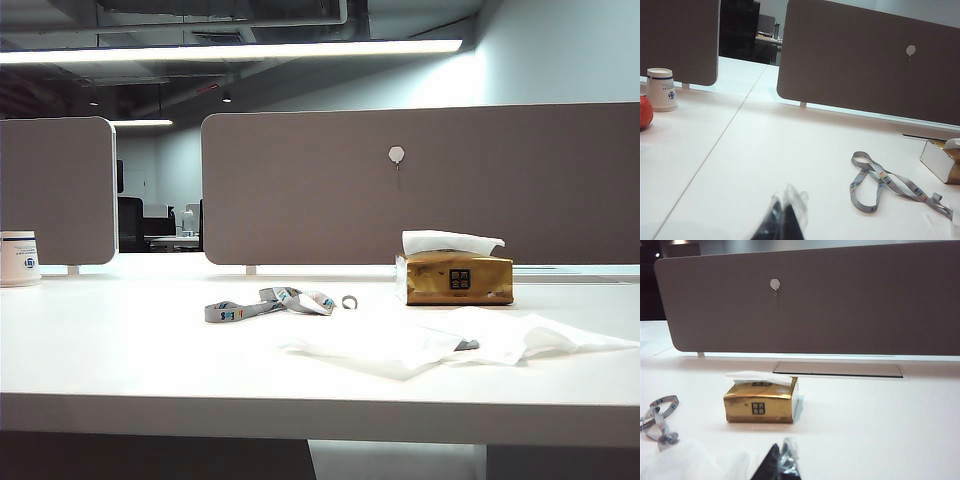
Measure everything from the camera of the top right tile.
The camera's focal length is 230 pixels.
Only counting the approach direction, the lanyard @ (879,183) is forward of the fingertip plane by 26.8 centimeters.
